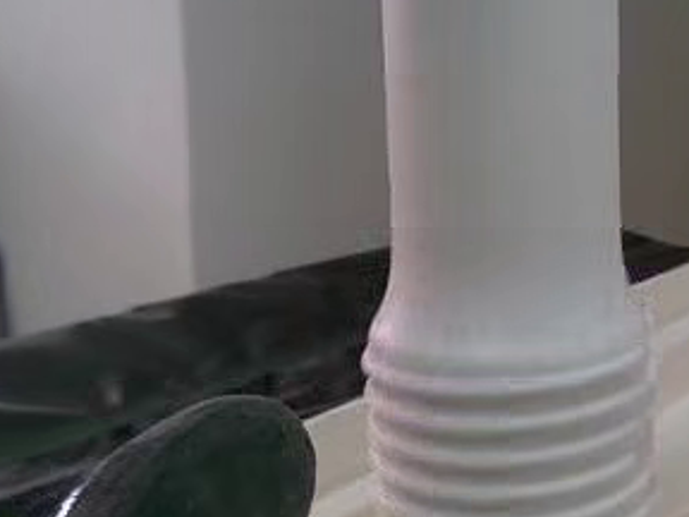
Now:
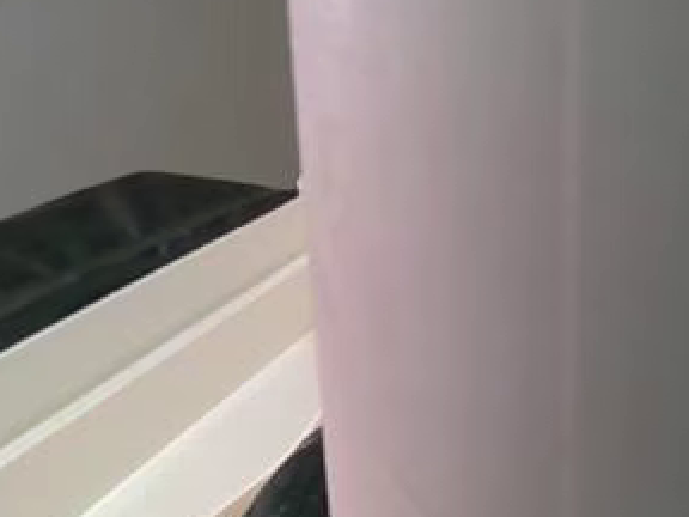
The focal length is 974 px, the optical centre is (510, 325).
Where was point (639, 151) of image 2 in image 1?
out of view
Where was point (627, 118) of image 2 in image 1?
out of view
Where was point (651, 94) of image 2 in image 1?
out of view
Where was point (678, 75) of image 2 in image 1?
out of view
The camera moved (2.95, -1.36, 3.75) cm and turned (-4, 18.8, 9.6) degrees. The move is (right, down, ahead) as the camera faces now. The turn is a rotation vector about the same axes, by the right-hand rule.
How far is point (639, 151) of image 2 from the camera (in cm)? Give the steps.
In image 1: out of view, so can't triangulate
Depth by eye ≈ 4.7 cm
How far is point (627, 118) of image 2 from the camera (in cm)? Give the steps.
In image 1: out of view, so can't triangulate
Depth by eye ≈ 4.7 cm
